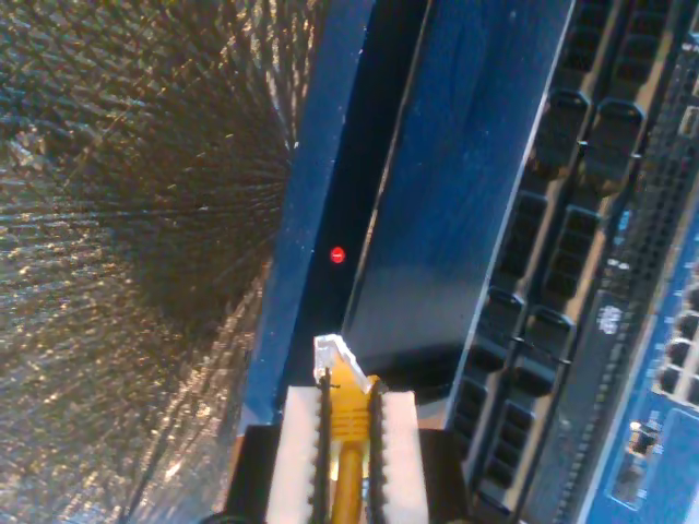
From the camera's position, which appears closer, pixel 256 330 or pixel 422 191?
pixel 256 330

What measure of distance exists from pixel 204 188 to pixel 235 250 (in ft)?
0.141

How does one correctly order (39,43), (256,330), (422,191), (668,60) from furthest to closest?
(422,191) > (256,330) > (668,60) > (39,43)

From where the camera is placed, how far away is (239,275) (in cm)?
36.6

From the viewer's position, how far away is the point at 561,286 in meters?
0.342

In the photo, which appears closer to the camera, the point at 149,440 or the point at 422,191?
the point at 149,440

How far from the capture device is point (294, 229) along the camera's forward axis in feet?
1.454

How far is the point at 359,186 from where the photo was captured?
433 millimetres

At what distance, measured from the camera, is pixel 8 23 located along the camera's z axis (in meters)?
0.236

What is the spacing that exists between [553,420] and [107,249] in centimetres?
23.6

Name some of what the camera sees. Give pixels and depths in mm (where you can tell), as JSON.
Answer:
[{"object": "clear plug", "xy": [334, 357]}, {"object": "small red light", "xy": [339, 255], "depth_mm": 456}, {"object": "yellow cable", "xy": [347, 464]}]

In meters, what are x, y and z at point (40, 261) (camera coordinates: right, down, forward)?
(-0.131, 0.001, 0.277)

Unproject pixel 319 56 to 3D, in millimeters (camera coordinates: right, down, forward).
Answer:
(-21, -110, 360)

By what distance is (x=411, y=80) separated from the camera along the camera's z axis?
42.3 centimetres

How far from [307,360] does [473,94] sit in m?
0.247

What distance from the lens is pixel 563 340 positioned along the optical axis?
343mm

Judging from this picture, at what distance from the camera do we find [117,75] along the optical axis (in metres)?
0.276
